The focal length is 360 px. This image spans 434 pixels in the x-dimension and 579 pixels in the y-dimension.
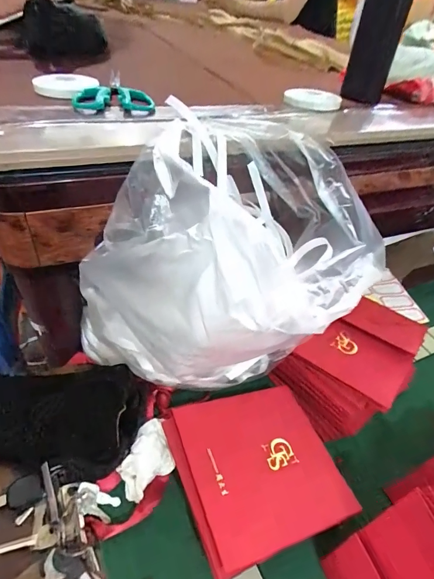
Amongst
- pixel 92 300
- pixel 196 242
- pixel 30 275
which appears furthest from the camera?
pixel 30 275

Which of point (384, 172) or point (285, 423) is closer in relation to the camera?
point (285, 423)

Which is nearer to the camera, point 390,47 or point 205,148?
point 205,148

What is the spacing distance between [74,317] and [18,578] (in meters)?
0.756

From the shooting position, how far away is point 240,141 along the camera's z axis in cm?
39.5

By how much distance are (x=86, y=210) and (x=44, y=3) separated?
43.2 centimetres

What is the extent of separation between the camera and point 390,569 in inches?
10.70

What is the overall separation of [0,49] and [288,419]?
2.415 ft

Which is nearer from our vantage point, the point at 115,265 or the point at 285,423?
the point at 115,265

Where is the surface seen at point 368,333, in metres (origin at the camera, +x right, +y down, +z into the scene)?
(0.179, 0.052, 0.430)

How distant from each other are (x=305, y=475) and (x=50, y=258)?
34.1 cm

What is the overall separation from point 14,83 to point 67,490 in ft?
2.126

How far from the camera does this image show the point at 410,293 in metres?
0.627

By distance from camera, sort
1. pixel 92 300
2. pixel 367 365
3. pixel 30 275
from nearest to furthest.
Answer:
pixel 92 300 < pixel 367 365 < pixel 30 275

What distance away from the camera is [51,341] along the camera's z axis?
1.038m

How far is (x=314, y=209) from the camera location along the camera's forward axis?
1.282ft

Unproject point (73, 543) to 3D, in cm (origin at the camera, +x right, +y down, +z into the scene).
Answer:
(-12.8, 22.6, 32.4)

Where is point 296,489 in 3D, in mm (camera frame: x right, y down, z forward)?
(74, 184, 336)

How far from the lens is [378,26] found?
501 millimetres

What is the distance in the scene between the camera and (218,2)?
1214mm

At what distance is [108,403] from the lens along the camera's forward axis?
429mm

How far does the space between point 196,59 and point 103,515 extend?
1.181m

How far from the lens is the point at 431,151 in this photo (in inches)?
19.54
